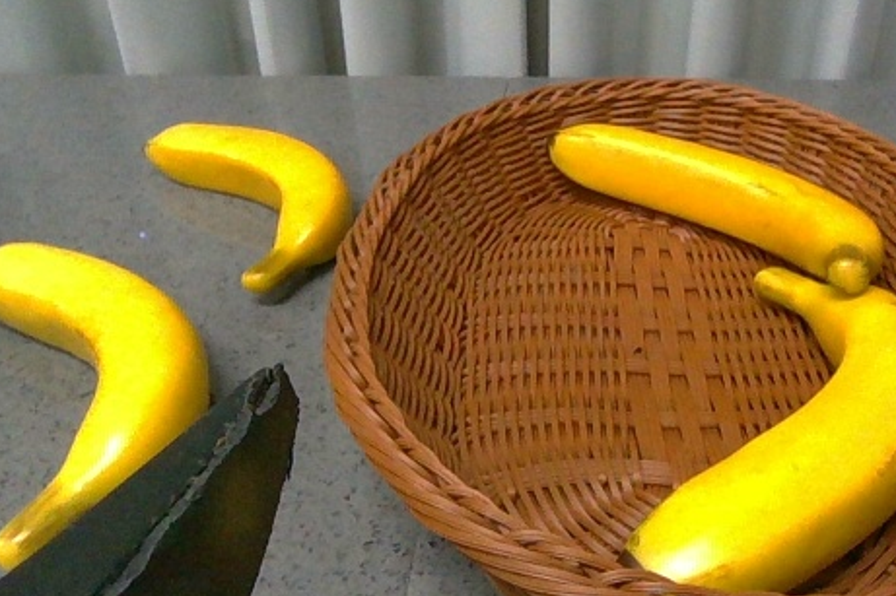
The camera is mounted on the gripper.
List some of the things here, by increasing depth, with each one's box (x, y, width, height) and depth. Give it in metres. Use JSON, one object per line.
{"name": "yellow banana", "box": [550, 124, 334, 169], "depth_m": 0.362}
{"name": "yellow banana", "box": [146, 122, 206, 171], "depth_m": 0.408}

